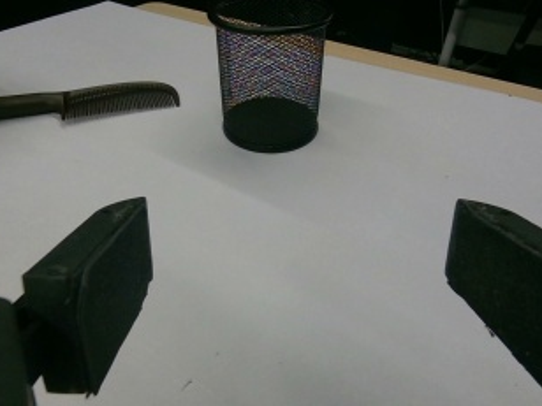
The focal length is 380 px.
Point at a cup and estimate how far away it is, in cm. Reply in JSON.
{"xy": [275, 50], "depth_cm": 25.2}
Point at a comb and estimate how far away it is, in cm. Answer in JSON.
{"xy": [122, 97], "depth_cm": 36.0}
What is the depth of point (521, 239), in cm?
7.1
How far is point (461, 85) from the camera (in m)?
0.40
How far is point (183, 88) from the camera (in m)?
0.39
